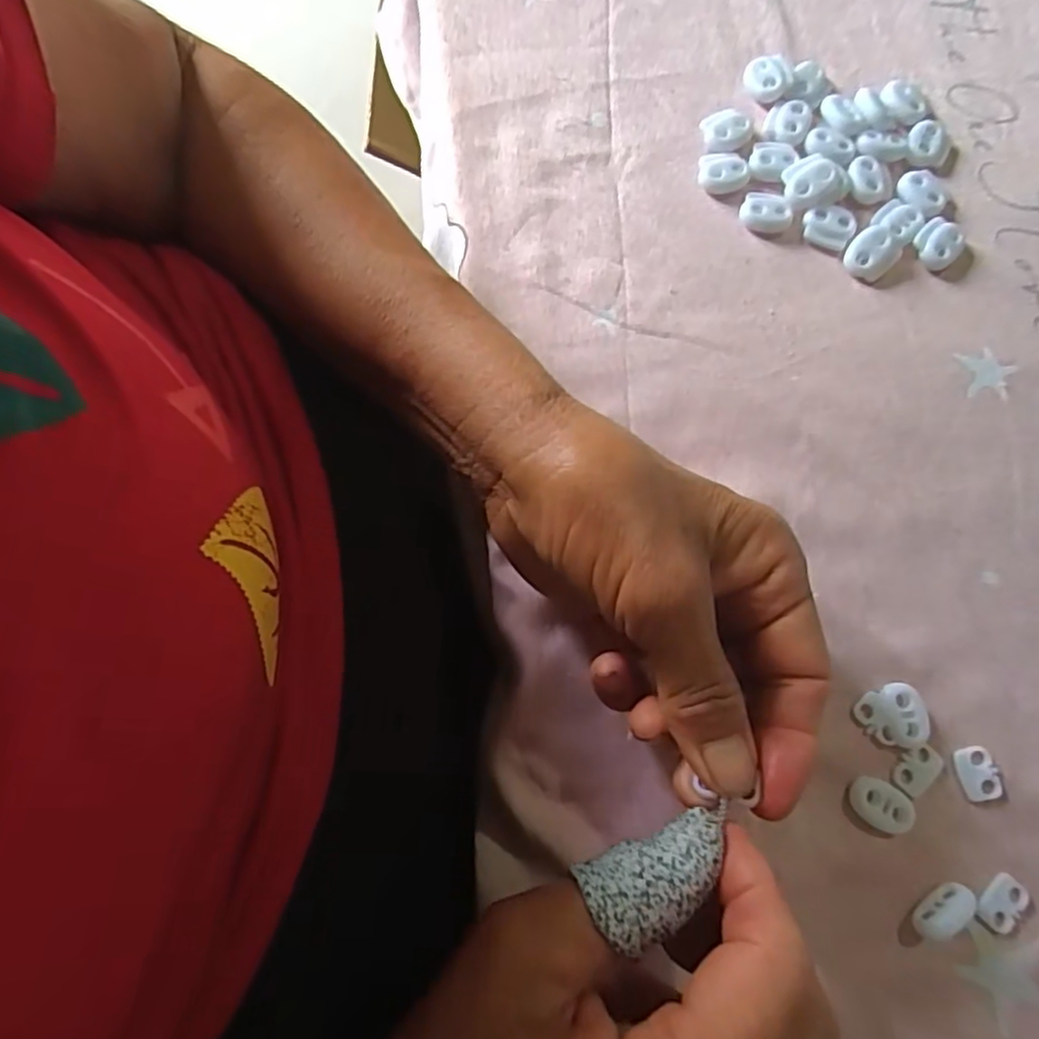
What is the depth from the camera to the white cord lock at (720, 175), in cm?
28.7
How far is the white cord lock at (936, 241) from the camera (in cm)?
28.2
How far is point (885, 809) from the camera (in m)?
0.231
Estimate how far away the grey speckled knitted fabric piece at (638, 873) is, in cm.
17.2
